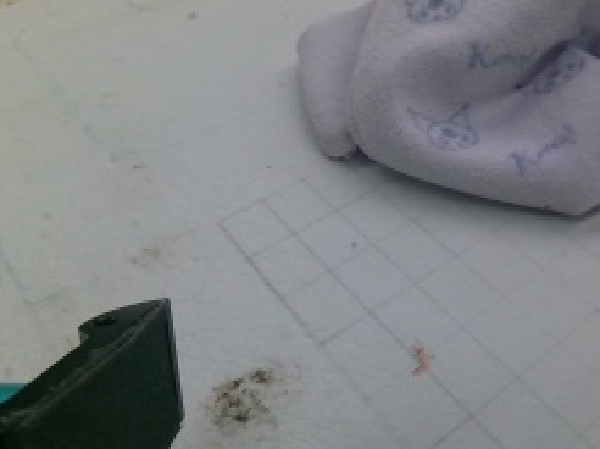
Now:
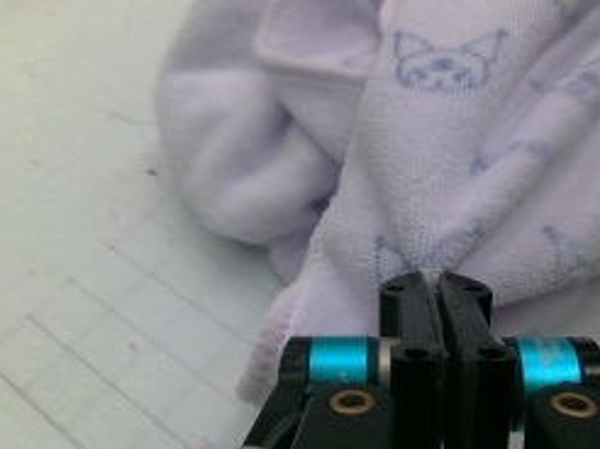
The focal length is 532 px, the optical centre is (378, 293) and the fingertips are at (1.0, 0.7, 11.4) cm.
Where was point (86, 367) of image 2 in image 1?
[309, 252]
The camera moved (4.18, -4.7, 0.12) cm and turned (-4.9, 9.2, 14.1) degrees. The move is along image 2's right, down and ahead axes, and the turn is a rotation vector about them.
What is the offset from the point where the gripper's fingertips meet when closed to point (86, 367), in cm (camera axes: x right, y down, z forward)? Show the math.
Same point in image 1: (309, 252)
Lens distortion: small
Corrected for the turn = (309, 252) rotated by (4.9, -9.2, -14.1) degrees = (205, 234)
Shift in y = 234 − 367 = -133 px
Pixels from centre = 234 − 293 = -59 px
Depth = (focal length × move down − pixels from centre × move ahead) / shift = (532 × (-4.7) − (-59) × 0.12) / (-133) = (-2500.4 − (-7.08)) / (-133) = -2493.32 / (-133) = 18.7 cm
Right of the camera = (x − centre x) × depth / focal length = (86 − 378) × 18.7 / 532 = -10.3 cm
Down from the camera = (y − centre y) × depth / focal length = (367 − 293) × 18.7 / 532 = 2.6 cm
From the fingertips = (right, down, depth) − fingertips = (-10.3, 2.6, 18.7) − (1.0, 0.7, 11.4) = (-11.3, 1.9, 7.3) cm
Between the fingers? no
